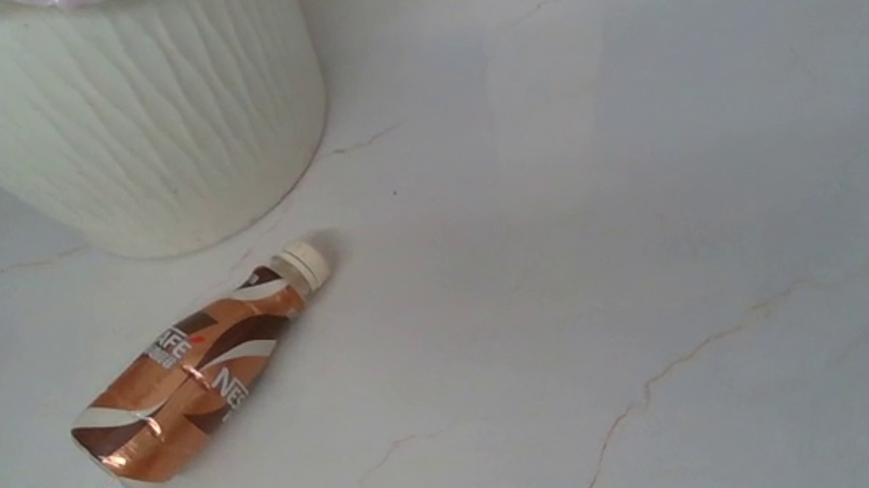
[request] How wide is the plastic bottle from the gripper's point of view (centimeters)? Roughly is fine. Leave out the unit.
[reply] 5
[request] Next, the distance between the white cap at (299,253) and the plastic bottle at (162,409). [centimeters] Roughly is fine. Leave out the unit.
[reply] 12
[request] Tell me how far into the scene the plastic bottle sits, measured from the camera. [centimeters] Roughly is fine. Leave out the unit.
[reply] 32
[request] What's the span of the plastic bottle along its longest direction (centimeters)? Roughly is fine. Leave out the unit.
[reply] 16
[request] what is distance of the white cap to the camera
[centimeters] Roughly is fine. Leave out the unit.
[reply] 38
